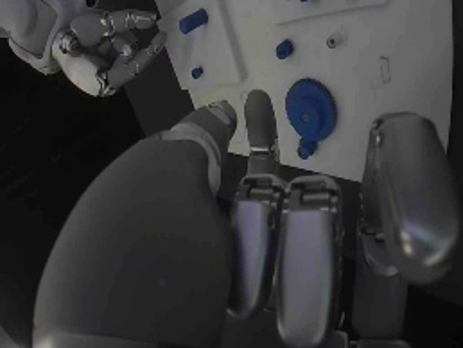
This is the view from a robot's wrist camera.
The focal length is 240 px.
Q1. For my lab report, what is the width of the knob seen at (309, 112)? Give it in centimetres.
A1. Around 5.3 cm, I'd say.

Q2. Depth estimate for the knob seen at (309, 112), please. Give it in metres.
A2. I'd say 0.244 m.

